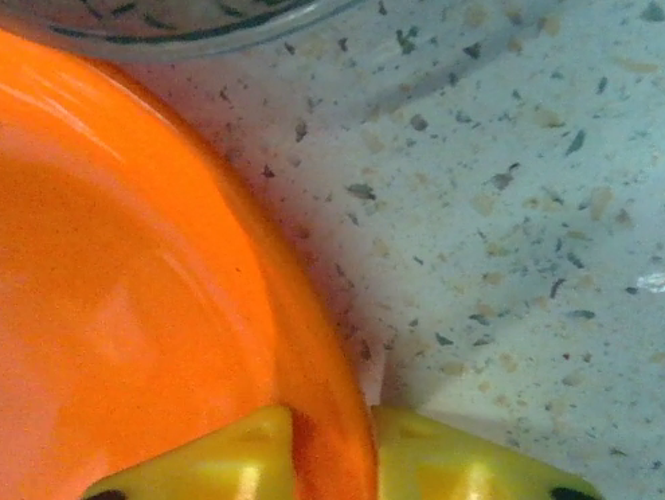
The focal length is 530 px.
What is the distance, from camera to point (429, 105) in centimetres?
7.5

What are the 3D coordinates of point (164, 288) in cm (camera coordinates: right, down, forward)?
(-3.0, 0.7, 9.2)

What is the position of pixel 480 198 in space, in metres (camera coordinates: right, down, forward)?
(0.022, -0.008, 0.077)

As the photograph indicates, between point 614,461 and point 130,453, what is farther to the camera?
point 130,453

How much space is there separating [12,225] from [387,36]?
0.077 m

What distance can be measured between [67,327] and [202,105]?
5.3 centimetres

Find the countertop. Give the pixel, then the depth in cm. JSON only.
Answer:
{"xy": [540, 180], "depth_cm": 7.5}

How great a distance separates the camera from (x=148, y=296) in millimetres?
94

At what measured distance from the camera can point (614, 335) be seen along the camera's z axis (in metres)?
0.079

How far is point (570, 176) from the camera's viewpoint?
7.3 cm

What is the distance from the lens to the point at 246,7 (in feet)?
0.252

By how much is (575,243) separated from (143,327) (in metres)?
0.075

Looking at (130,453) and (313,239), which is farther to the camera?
(130,453)

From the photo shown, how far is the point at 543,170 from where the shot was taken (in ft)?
0.243

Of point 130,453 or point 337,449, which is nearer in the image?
point 337,449

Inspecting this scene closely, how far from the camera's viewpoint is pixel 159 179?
3.17 inches

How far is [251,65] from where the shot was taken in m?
0.080

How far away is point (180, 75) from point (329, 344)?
0.161 feet
